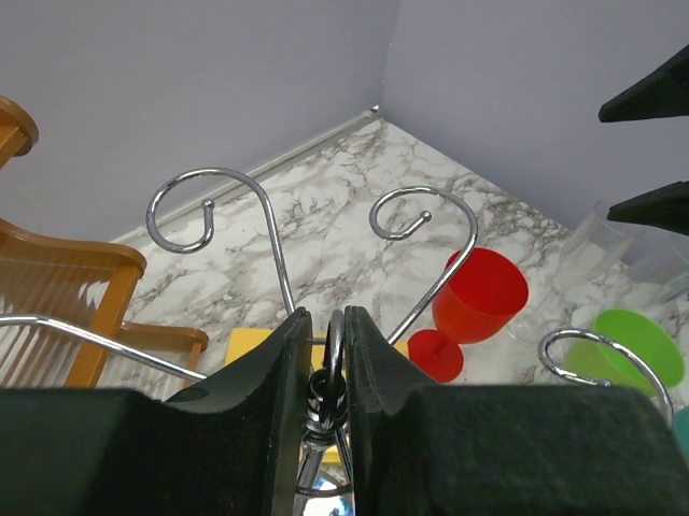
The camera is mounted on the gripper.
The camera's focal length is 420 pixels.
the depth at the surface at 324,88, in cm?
Approximately 75.2 centimetres.
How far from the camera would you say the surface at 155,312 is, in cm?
52.1 centimetres from the camera.
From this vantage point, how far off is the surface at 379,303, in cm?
The surface at 379,303 sits about 57.7 centimetres away.
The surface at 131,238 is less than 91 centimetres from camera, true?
Yes
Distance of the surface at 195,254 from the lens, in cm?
Estimated at 58.6 centimetres.
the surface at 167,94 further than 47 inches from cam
No
